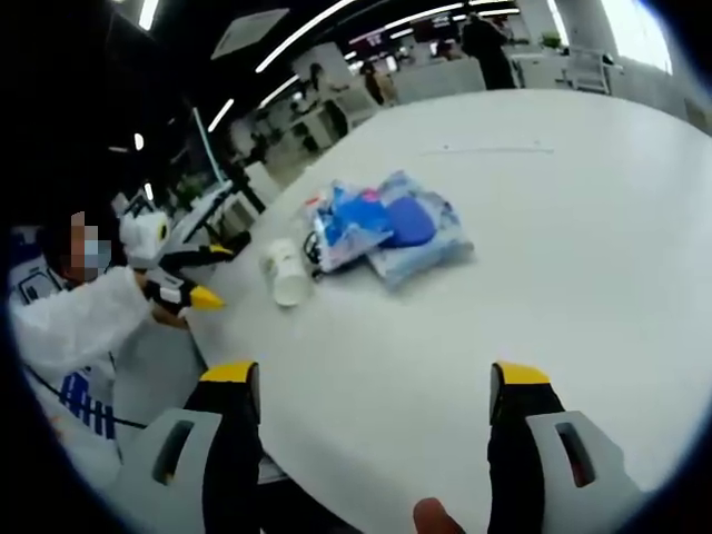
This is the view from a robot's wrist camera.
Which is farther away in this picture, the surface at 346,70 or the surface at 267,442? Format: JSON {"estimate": "surface at 346,70"}
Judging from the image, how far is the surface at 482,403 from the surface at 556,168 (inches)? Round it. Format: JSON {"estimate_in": 14}
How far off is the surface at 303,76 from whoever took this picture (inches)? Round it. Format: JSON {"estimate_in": 133}
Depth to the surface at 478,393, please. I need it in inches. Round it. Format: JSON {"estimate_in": 6}
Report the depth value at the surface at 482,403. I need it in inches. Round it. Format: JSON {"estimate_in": 6}
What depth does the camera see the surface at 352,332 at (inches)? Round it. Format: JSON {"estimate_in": 10}
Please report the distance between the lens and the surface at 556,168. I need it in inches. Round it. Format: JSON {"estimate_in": 10}
